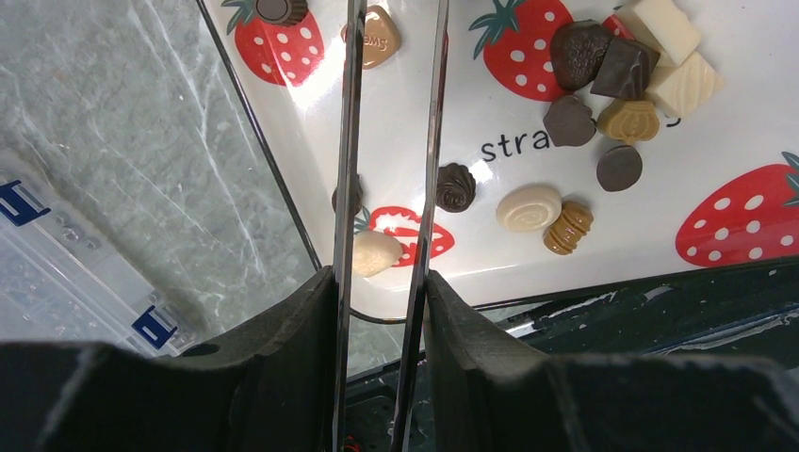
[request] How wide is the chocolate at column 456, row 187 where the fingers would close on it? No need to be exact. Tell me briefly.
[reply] 2 cm wide.
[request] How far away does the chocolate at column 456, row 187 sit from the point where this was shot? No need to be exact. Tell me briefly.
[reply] Roughly 24 cm from the viewpoint.
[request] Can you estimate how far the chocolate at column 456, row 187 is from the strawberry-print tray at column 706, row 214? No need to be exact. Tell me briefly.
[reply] Estimated: 15 cm.
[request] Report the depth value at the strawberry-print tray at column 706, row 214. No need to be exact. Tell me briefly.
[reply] Maybe 24 cm.
